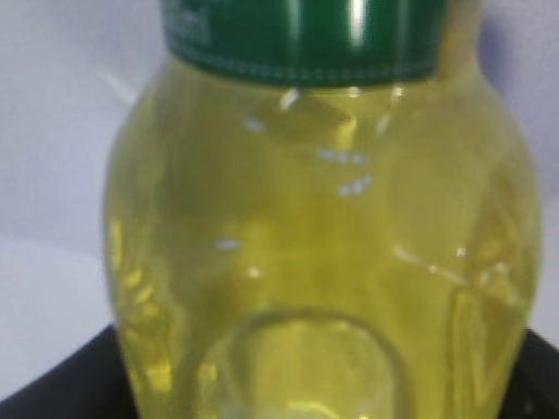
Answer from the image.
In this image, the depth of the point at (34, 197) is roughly 13 centimetres.
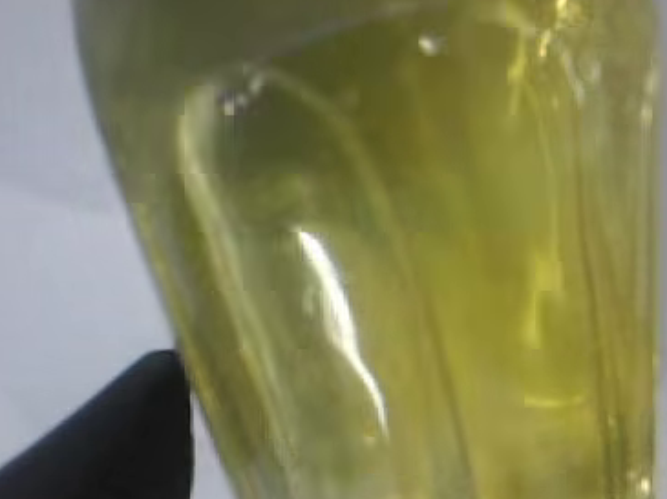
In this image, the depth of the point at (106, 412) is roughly 10 centimetres.
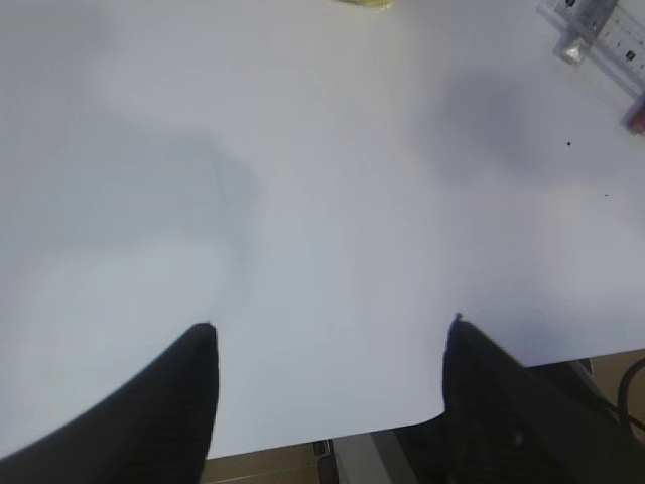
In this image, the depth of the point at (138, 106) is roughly 30 centimetres.
